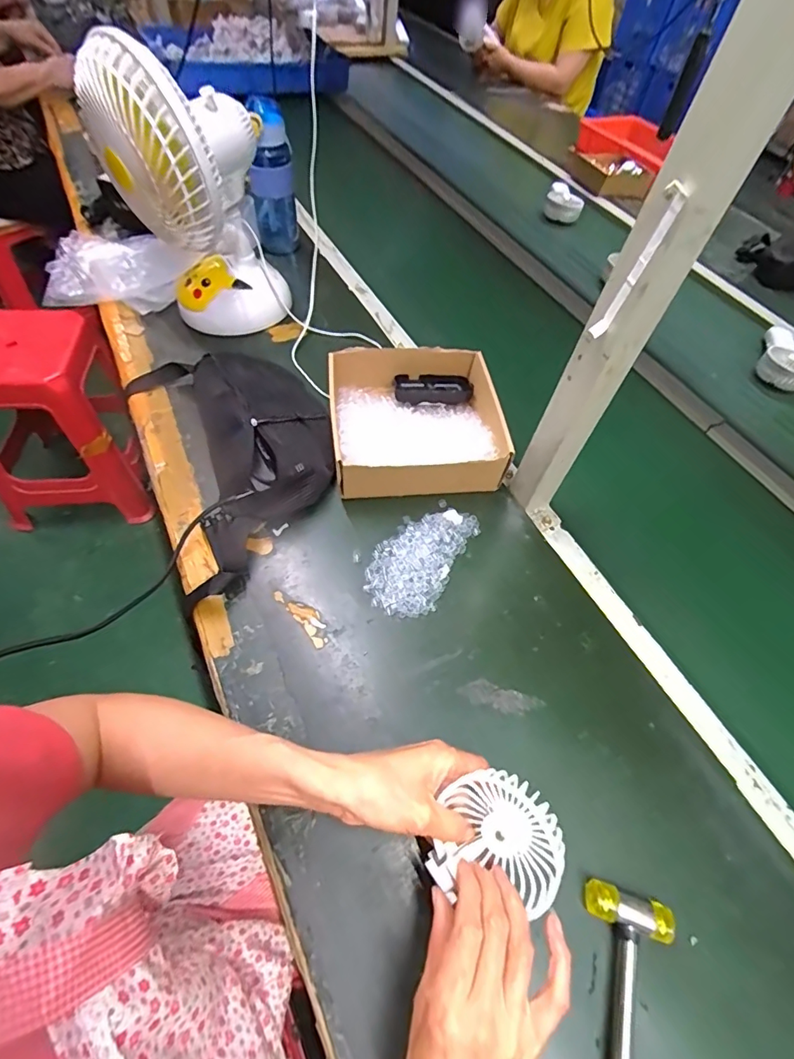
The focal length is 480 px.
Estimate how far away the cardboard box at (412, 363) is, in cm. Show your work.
Opposite edges: (332, 424), (507, 424)
Real span ~ 23.2 cm
Span in pixels = 507 - 332 = 175 px
Distance = focal length * real span / span in pixels = 480 * 23.2 / 175 = 63.6 cm
